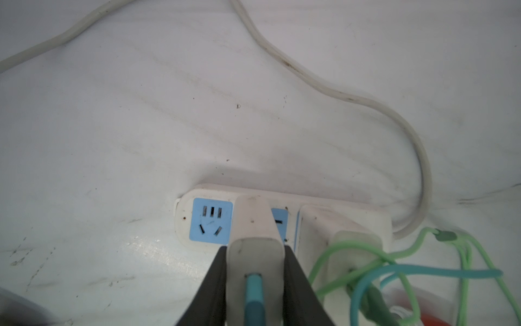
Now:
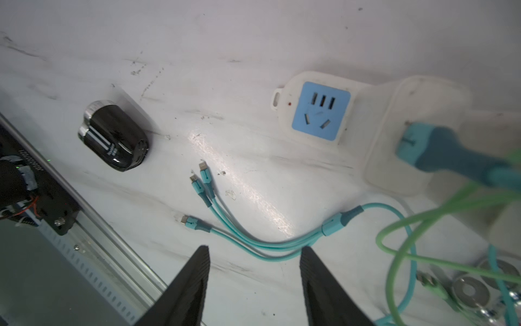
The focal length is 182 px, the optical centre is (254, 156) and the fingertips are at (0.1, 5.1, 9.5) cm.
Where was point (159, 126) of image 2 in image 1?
[56, 313]
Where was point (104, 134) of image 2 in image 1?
out of view
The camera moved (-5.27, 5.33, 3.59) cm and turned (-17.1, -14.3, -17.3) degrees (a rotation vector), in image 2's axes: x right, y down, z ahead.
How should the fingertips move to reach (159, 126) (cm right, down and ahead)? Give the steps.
In image 1: (56, 313)
Lens distortion: small, but non-square pixels can throw off triangulation
Depth by eye ≈ 20.3 cm
Right of the camera ≈ -10.6 cm
Down from the camera ≈ -3.1 cm
Offset = (right, down, depth) - fingertips = (-10.6, -3.1, 20.3) - (0.1, 5.1, 9.5) = (-10.7, -8.2, 10.8) cm
Between the fingers? no
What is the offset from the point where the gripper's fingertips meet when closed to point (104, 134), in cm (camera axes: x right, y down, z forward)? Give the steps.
In image 1: out of view, so can't triangulate
Depth by eye ≈ 18.5 cm
Right of the camera = (x - centre x) * depth / focal length = (104 - 254) * 18.5 / 182 = -15.2 cm
Down from the camera = (y - centre y) * depth / focal length = (134 - 156) * 18.5 / 182 = -2.2 cm
Offset = (right, down, depth) - fingertips = (-15.2, -2.2, 18.5) - (0.1, 5.1, 9.5) = (-15.3, -7.3, 9.0) cm
Between the fingers? no
